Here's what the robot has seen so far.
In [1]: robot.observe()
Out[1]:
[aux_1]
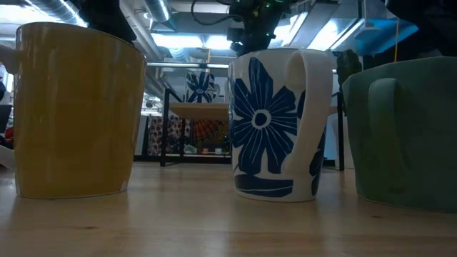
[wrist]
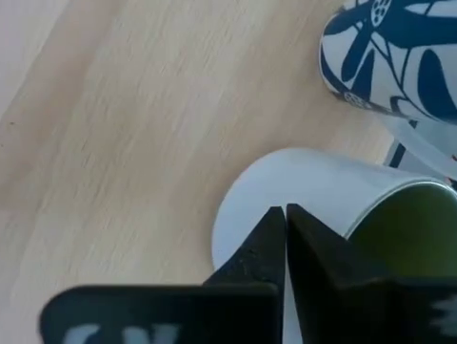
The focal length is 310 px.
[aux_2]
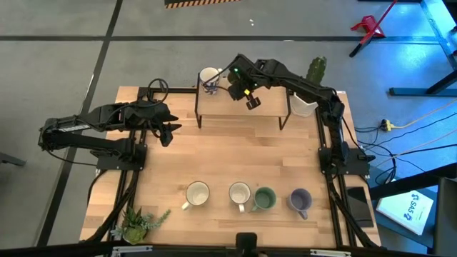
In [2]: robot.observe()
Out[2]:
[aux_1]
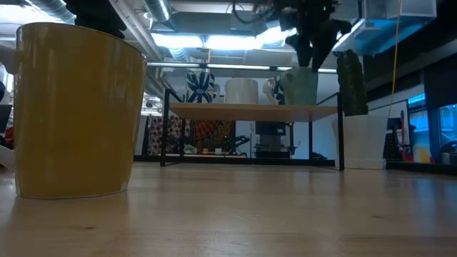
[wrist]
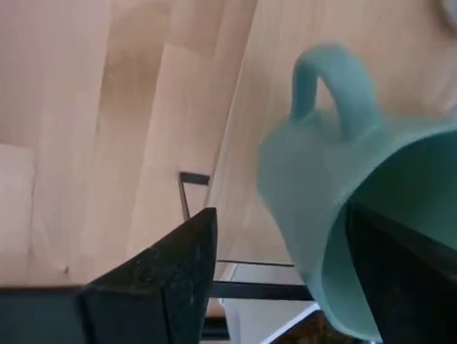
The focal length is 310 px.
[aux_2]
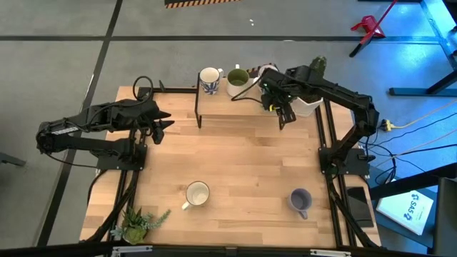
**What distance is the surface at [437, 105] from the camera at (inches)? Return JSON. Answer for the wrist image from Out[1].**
{"answer_in": 5.1}

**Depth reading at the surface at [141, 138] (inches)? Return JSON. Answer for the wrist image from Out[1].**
{"answer_in": 6.1}

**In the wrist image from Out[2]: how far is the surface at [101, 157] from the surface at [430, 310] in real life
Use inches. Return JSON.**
{"answer_in": 12.2}

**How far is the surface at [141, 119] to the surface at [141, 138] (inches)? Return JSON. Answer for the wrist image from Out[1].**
{"answer_in": 0.3}

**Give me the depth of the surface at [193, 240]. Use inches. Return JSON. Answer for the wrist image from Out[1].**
{"answer_in": 6.9}

